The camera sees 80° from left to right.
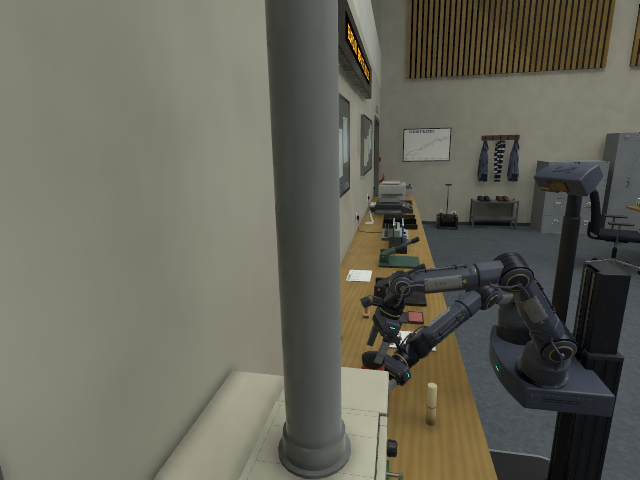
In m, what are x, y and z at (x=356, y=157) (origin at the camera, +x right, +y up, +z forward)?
(0.343, 0.776, 3.561)

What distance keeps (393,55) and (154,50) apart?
309.05 inches

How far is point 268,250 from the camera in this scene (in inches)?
45.74

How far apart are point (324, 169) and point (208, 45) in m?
0.478

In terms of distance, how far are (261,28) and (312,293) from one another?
0.867m

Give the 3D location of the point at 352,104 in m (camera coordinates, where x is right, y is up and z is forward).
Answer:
(0.270, 1.126, 3.145)

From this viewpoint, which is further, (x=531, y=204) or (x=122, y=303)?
(x=531, y=204)

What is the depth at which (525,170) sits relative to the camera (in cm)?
752.2

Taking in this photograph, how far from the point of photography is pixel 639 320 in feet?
11.966

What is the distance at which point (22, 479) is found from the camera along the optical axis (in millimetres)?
402

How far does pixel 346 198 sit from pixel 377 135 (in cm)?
480.7

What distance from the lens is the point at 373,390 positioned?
2.521 feet

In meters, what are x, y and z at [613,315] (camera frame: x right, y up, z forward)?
(1.004, -0.258, 1.295)

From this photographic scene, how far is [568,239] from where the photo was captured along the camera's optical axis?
51.35 inches

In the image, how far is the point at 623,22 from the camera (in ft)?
21.795

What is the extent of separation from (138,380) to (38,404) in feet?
0.559

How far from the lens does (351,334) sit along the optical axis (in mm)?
1695

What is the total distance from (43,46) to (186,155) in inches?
11.62

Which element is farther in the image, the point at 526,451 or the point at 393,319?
the point at 526,451

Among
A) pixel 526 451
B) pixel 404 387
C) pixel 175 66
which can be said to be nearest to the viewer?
pixel 175 66

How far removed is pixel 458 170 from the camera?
7.767m

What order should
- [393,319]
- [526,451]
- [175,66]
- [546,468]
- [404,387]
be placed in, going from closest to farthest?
[175,66]
[393,319]
[404,387]
[546,468]
[526,451]
